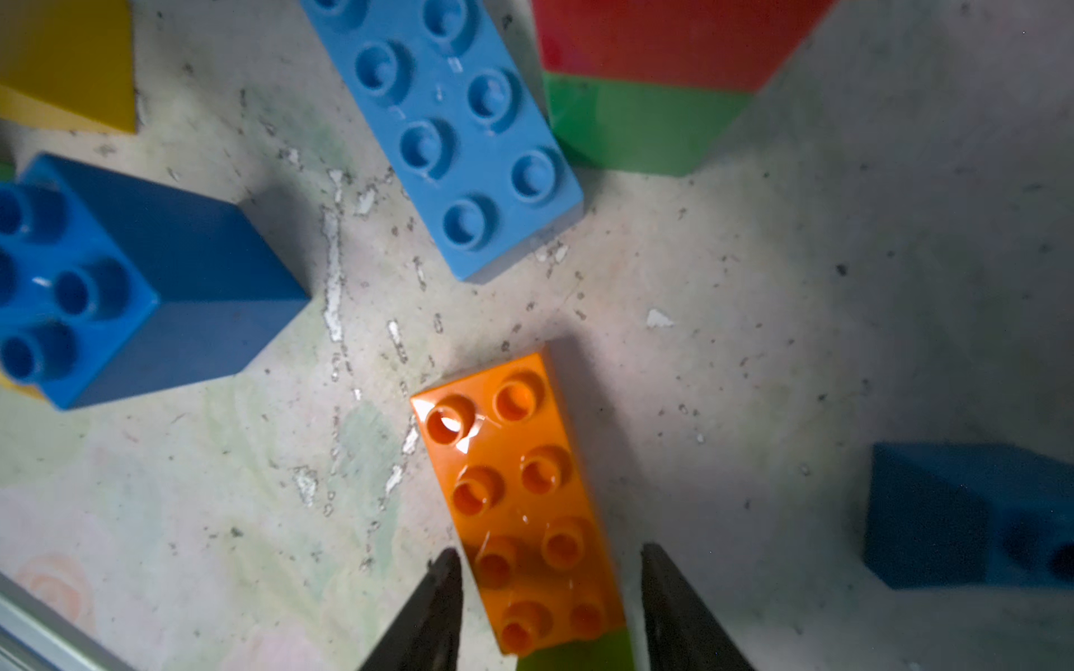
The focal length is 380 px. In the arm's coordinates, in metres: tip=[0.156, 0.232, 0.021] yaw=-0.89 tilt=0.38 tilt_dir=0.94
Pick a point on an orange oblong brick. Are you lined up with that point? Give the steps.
Orange oblong brick: pixel (518, 499)
Spot straight below the gripper: (545, 563)
Gap right in the image ≈ -0.005 m
Gap up in the image ≈ 0.019 m
Image right, in the arm's axes = (cos(yaw), sin(yaw)) = (cos(-0.89), sin(-0.89)) = (0.629, -0.777)
Image up, in the arm's axes = (-sin(yaw), cos(yaw)) = (0.777, 0.629)
Move = gap right · image right + gap up · image up = -0.005 · (0.629, -0.777) + 0.019 · (0.777, 0.629) = (0.012, 0.016) m
Target = tip + move = (0.156, 0.232) + (0.012, 0.016) = (0.168, 0.248) m
Distance to move = √(0.012² + 0.016²) = 0.02000 m
Lined up (within 0.02 m)? 0.02000 ≥ 0.02, so no
